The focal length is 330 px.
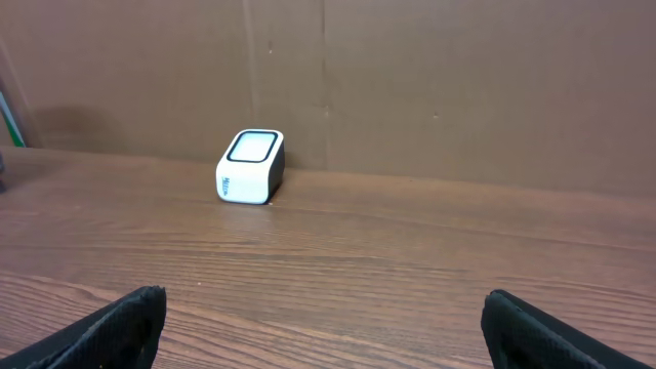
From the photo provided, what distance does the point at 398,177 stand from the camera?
2.026ft

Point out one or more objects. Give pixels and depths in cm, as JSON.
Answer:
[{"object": "flat brown wall", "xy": [461, 82], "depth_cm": 53.5}]

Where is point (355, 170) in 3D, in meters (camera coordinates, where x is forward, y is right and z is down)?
(0.648, 0.059, -0.024)

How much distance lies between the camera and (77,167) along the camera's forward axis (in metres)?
0.71

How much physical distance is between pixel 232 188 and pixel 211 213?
0.05 m

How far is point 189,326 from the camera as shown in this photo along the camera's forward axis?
318mm

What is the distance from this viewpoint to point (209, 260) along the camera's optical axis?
409mm

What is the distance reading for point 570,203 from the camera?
1.691 ft

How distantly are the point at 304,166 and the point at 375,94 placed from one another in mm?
200

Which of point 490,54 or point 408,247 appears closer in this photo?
point 408,247

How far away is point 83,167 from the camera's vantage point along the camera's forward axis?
2.313ft

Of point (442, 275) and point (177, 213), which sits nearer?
point (442, 275)

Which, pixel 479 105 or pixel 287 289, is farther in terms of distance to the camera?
pixel 479 105

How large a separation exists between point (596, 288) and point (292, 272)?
32.9 cm

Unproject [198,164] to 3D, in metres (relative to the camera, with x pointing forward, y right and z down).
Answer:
(0.702, -0.268, -0.039)

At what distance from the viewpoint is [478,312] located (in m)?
0.33

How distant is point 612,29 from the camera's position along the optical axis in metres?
0.46

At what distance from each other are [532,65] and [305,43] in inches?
14.18
